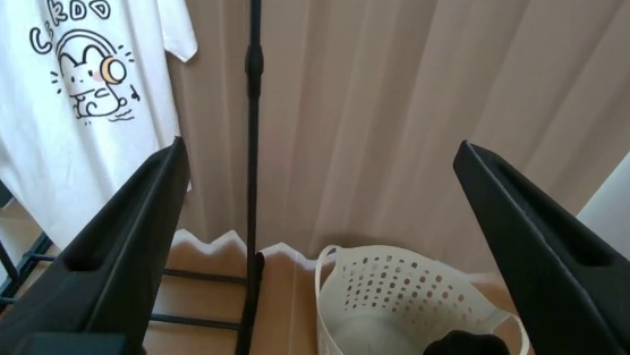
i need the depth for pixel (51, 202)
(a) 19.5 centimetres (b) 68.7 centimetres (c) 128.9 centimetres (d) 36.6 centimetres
b
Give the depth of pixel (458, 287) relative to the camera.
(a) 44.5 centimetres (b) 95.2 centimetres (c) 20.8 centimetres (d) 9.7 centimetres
b
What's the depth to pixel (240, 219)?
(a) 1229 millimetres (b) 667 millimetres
a
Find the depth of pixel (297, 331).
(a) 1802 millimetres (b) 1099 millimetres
b
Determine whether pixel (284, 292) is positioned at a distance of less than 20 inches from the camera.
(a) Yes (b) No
b
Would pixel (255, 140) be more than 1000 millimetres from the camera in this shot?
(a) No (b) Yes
a
